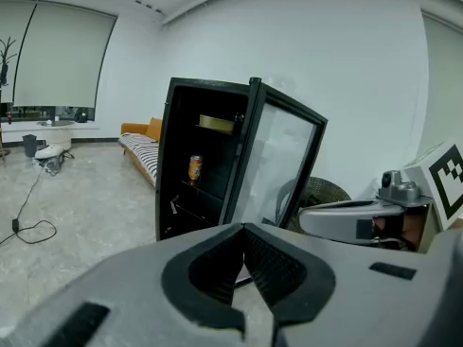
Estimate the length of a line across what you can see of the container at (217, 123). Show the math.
True size ~ 15.1 cm
Opposite edges: (199, 120), (232, 128)
Size in pixels = sqrt((232 - 199)**2 + (128 - 120)**2) = 34 px
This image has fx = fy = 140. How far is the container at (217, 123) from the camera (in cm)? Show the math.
Distance = focal length * true size / size in pixels = 140 * 15.1 / 34 = 62.2 cm
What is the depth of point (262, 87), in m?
0.343
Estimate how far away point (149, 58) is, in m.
2.208
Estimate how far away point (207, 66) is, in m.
1.479
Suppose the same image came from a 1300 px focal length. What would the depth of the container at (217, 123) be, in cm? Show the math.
Distance = focal length * true size / size in pixels = 1300 * 15.1 / 34 = 577.4 cm
